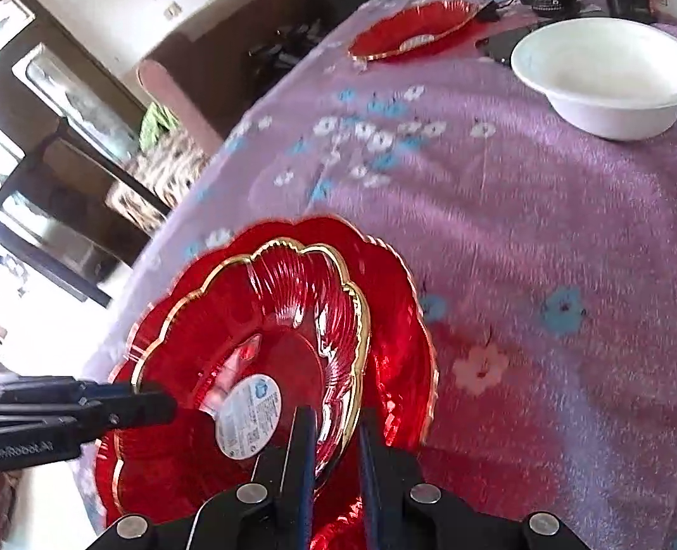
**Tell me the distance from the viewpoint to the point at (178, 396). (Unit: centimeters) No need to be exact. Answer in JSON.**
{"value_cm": 20}

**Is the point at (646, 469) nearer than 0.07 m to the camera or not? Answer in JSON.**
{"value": false}

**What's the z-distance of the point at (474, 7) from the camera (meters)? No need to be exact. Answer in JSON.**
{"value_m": 0.34}

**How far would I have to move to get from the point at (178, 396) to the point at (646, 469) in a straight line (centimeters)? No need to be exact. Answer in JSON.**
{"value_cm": 23}

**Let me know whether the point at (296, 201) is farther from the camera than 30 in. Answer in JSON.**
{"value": false}

